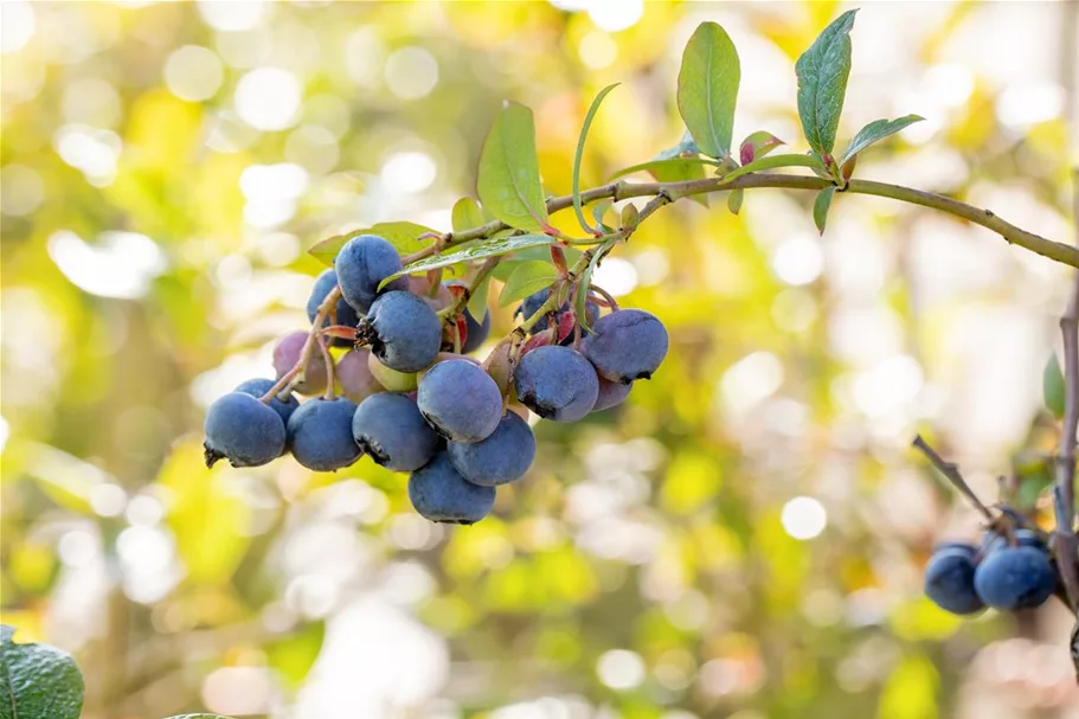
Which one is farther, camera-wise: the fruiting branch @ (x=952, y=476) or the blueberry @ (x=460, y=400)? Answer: the fruiting branch
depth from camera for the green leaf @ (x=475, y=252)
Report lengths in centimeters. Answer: 25.6 centimeters
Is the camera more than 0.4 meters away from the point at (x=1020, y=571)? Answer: nope
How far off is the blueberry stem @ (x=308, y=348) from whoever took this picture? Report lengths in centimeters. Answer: 28.5 centimeters
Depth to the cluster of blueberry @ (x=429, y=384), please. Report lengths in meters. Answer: 0.264 meters
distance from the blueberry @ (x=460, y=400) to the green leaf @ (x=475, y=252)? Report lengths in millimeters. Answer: 25 millimeters
